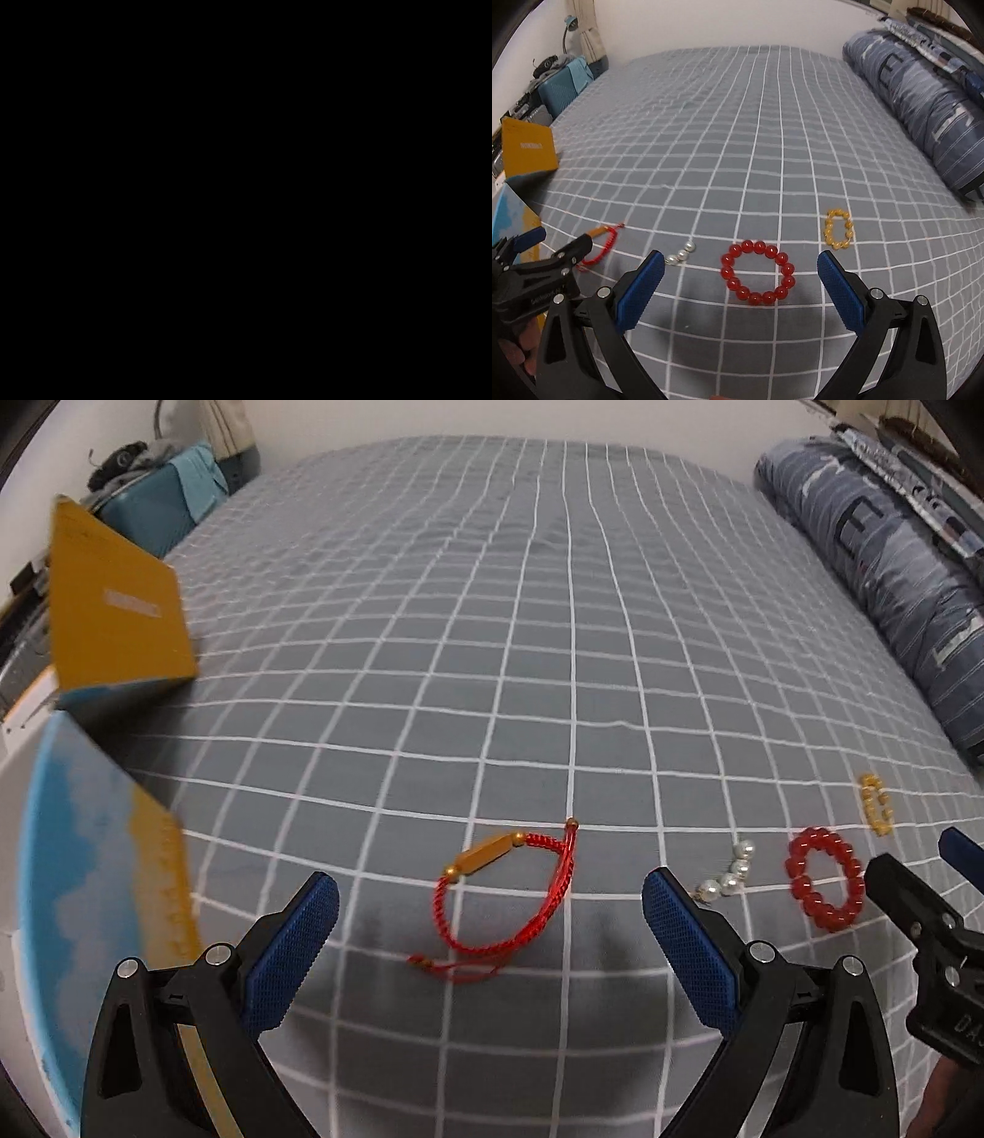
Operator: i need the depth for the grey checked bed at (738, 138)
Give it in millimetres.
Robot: 339 millimetres
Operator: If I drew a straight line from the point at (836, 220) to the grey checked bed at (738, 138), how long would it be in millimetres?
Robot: 224 millimetres
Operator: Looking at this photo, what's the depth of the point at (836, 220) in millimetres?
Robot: 224 millimetres
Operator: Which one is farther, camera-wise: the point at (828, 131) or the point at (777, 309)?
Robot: the point at (828, 131)
